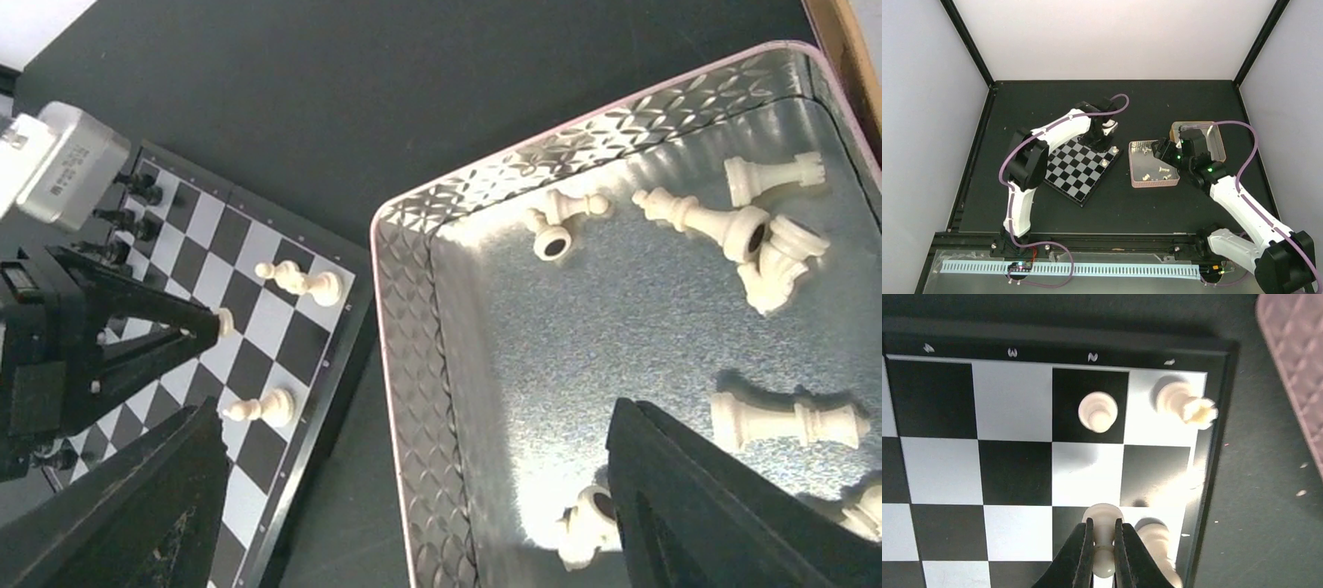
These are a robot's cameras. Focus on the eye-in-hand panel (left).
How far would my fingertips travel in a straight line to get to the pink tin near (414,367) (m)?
Close to 0.158m.
